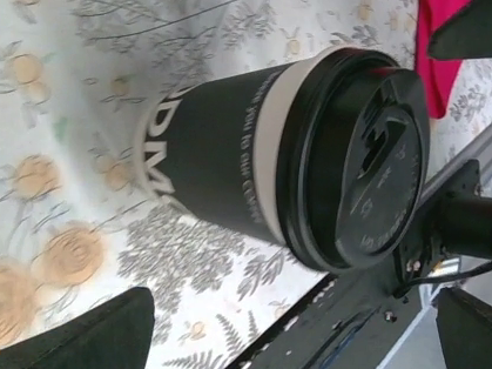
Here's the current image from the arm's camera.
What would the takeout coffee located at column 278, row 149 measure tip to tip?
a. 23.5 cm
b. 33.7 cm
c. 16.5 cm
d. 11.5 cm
d
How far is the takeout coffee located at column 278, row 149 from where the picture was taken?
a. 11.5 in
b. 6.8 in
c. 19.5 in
b
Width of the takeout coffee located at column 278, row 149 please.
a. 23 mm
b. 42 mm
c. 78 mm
c
